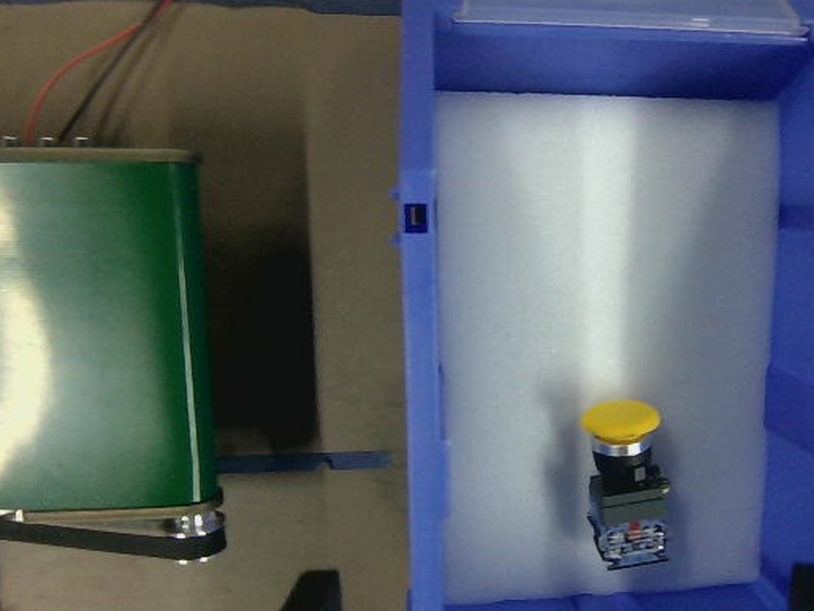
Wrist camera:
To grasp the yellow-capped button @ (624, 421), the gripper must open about 3.8 centimetres.
